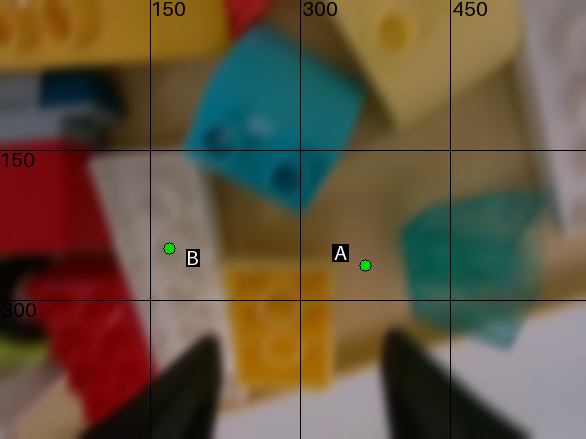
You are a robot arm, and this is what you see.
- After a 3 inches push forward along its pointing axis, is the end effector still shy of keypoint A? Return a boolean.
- False
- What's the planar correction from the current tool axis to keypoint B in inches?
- Left by 1.6 inches; up by 0.7 inches
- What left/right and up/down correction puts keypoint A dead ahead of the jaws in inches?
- Right by 0.9 inches; up by 0.2 inches
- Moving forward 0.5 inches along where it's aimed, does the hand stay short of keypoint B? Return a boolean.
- True
